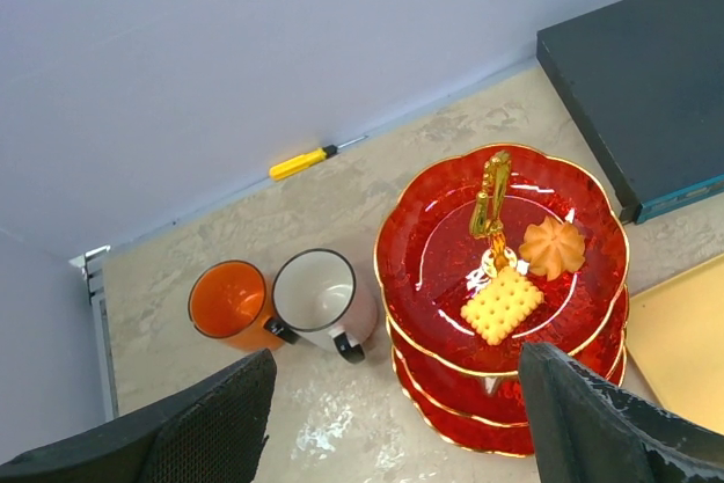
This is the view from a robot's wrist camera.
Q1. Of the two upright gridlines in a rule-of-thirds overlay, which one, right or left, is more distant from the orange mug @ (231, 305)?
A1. right

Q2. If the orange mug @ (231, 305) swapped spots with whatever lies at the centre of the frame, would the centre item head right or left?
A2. left

